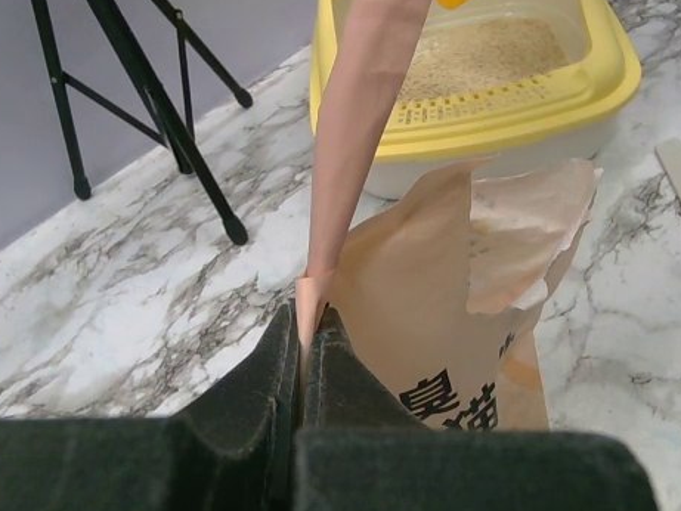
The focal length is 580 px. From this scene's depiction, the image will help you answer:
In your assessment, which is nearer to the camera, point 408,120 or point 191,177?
point 408,120

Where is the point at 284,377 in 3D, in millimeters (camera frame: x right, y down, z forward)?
(-9, 21, 98)

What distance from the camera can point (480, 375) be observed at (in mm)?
209

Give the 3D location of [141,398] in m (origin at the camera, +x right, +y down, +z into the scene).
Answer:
(-0.161, 0.115, 0.465)

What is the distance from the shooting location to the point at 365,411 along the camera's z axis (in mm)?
83

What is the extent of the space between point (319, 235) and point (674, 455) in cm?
32.2

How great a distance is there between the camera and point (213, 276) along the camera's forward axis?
538 mm

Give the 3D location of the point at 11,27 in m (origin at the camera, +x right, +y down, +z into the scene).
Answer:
(-0.327, -0.226, 0.563)

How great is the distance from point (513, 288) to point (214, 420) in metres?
0.176

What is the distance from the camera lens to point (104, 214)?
0.645m

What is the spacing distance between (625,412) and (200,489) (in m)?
0.385

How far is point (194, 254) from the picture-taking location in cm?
56.3

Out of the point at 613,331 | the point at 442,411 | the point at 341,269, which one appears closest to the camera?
the point at 341,269

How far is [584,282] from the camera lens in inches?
17.25

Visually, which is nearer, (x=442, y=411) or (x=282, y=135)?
(x=442, y=411)

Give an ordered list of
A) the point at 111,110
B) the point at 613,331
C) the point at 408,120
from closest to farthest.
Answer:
the point at 613,331
the point at 408,120
the point at 111,110

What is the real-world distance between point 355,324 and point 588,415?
0.904 feet

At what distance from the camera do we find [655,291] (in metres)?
0.419

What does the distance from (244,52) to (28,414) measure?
0.494 m

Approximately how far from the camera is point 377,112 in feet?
0.383

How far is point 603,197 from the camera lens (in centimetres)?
48.9

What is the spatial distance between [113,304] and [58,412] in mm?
110

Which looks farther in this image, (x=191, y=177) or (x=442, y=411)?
(x=191, y=177)
